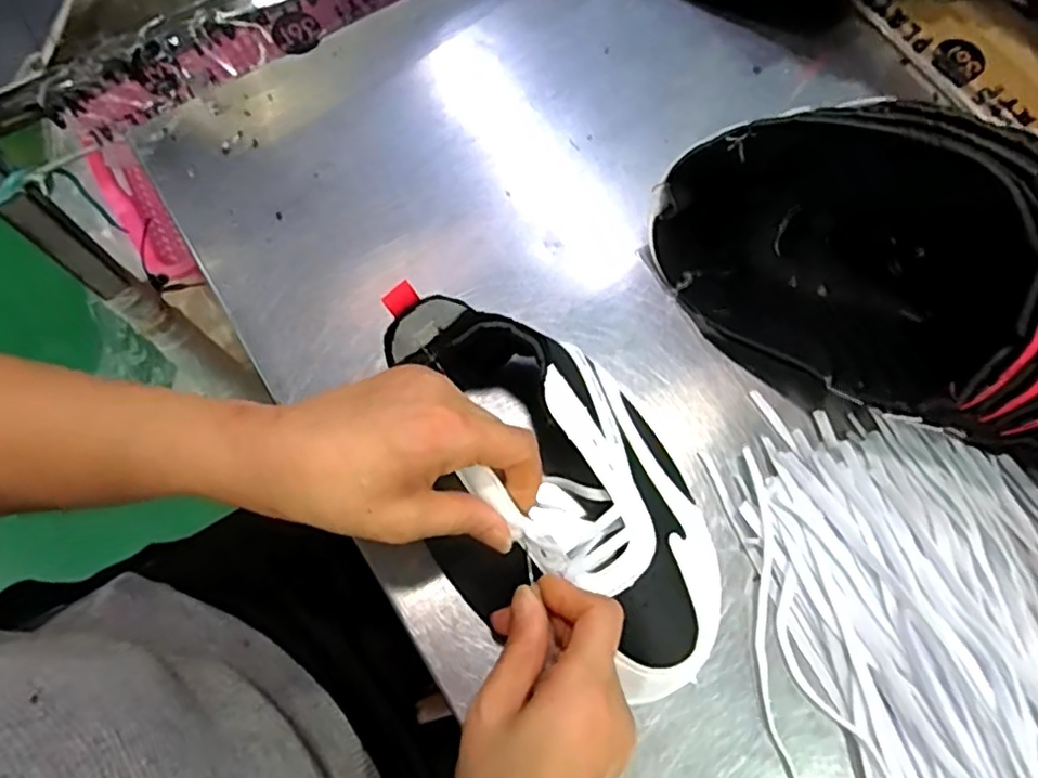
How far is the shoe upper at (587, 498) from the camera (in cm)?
34.7
